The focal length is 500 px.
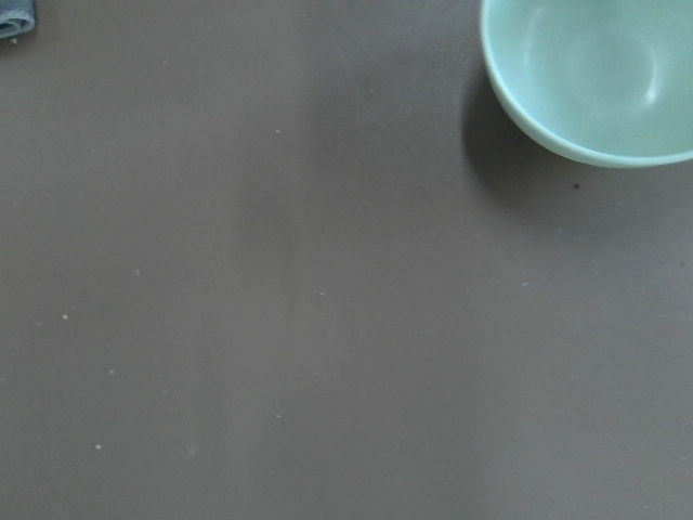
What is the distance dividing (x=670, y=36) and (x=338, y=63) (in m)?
0.18

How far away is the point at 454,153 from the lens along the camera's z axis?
27.8 cm

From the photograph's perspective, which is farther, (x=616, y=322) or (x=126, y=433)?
(x=126, y=433)

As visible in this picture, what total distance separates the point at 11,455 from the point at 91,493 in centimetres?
5.9

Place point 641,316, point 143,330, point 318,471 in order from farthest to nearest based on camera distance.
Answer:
1. point 143,330
2. point 318,471
3. point 641,316

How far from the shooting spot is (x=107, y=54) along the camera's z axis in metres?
0.32

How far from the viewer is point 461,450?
0.27 m

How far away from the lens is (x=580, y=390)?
25.9cm

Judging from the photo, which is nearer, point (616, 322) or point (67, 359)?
point (616, 322)

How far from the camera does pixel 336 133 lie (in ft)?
0.95

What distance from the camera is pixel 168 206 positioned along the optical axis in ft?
1.00

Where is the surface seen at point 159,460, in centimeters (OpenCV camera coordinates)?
(-11.0, 11.9, 29.3)

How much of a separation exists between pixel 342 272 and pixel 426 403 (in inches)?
3.34

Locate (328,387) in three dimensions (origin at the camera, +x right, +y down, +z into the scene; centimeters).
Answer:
(-1.1, 7.2, 28.0)

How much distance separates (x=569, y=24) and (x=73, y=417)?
364 millimetres

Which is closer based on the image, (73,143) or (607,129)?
(607,129)

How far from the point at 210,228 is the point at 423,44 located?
0.534ft

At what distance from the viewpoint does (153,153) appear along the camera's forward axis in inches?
12.11

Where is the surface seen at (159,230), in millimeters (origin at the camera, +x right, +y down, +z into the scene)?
(-114, -17, 303)

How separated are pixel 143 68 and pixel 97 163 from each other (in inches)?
2.58

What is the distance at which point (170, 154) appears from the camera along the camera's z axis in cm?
30.6

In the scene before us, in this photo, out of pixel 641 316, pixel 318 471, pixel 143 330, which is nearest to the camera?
pixel 641 316

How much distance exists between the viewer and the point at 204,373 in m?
0.29
